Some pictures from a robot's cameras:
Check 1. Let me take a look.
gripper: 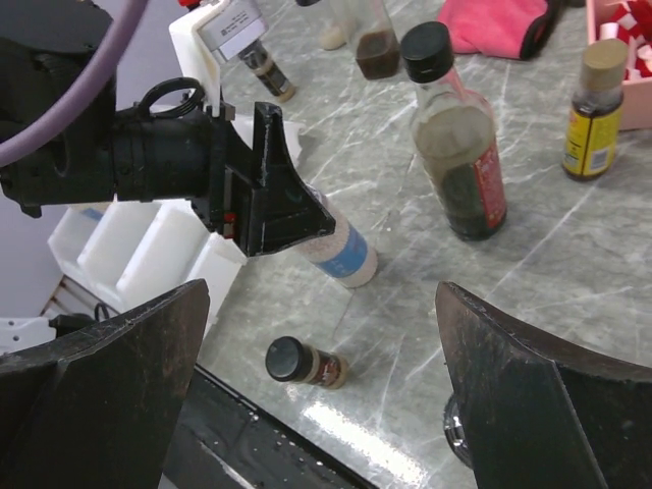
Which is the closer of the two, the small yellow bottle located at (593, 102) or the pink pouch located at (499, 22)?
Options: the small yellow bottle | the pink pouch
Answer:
the small yellow bottle
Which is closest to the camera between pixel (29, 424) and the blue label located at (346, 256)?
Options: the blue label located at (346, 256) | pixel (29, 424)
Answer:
pixel (29, 424)
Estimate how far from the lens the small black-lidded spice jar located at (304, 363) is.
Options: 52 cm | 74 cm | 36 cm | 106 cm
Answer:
36 cm
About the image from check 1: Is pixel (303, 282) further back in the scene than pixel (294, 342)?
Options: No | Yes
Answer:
Yes
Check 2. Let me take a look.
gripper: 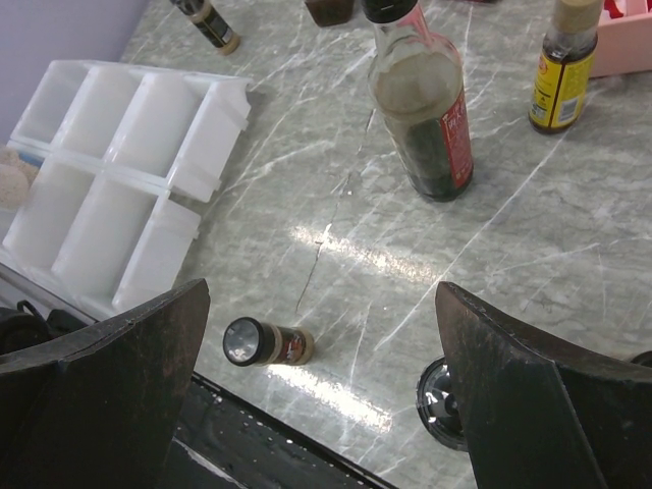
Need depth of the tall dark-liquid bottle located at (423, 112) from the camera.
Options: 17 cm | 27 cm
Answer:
27 cm
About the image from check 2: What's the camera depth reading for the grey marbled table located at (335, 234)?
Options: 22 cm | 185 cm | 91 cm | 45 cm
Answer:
45 cm
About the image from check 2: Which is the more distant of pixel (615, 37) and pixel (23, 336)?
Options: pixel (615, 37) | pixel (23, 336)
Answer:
pixel (23, 336)
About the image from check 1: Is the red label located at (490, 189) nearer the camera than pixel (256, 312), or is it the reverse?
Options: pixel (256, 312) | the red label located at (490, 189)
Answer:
the red label located at (490, 189)
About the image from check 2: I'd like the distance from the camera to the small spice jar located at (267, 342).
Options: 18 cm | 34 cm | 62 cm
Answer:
34 cm
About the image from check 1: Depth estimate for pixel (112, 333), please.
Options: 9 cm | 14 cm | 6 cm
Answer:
9 cm
